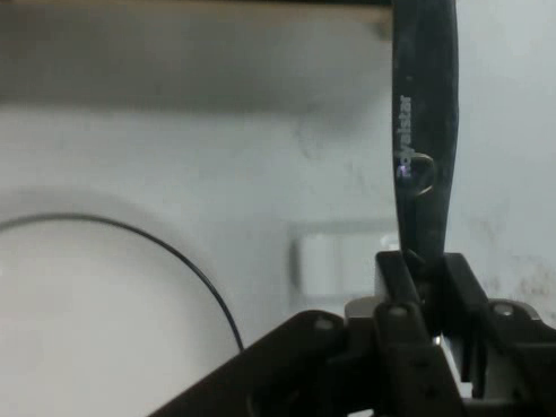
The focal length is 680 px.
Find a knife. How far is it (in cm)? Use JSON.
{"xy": [423, 112], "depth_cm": 17.7}
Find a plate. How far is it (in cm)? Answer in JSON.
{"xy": [60, 326], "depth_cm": 36.0}
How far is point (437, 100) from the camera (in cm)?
17.6
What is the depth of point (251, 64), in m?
0.383
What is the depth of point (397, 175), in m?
0.179
